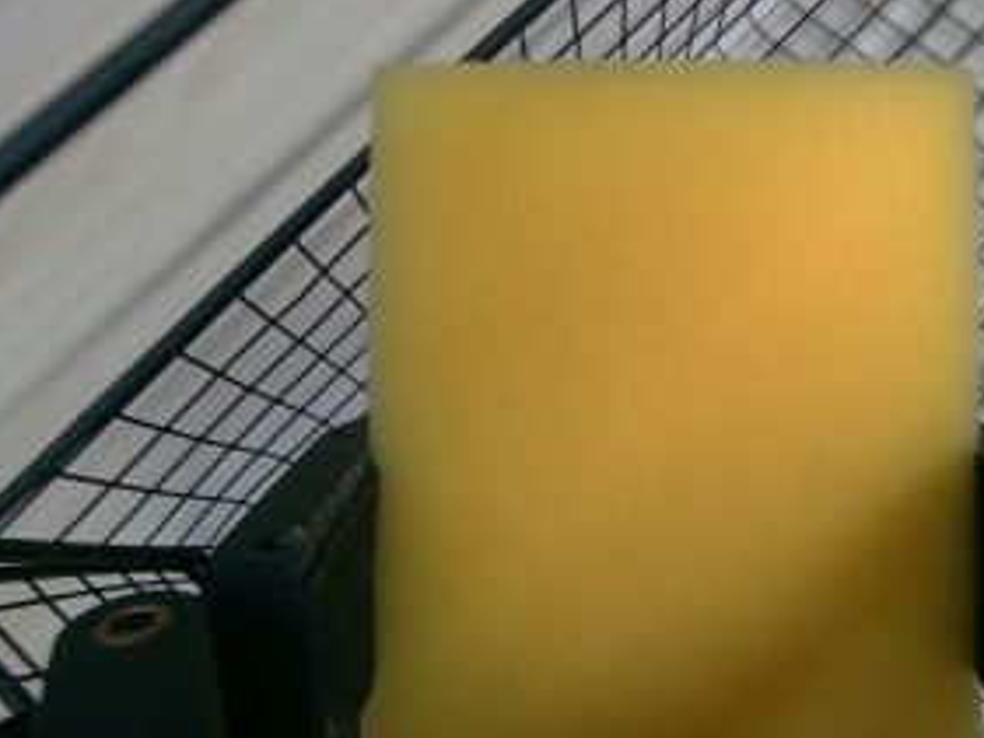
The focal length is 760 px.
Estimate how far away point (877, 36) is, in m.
0.207
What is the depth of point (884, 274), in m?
0.077
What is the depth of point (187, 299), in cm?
19.5
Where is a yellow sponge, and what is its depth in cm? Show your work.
Pixel: (674, 236)
Opposite edges: (376, 445), (971, 445)
Apparent size = 971 − 376 = 595 px
Physical size ≈ 6.2 cm
Depth = focal length × physical size ÷ apparent size = 760 × 6.2 ÷ 595 = 7.9 cm
